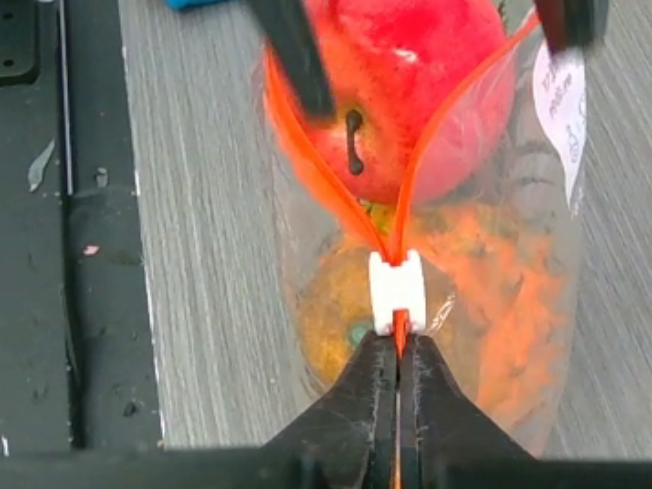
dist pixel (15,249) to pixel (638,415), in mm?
350
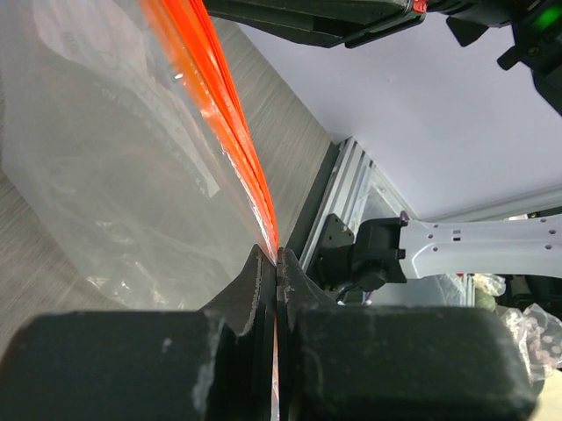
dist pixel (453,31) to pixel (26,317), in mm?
397
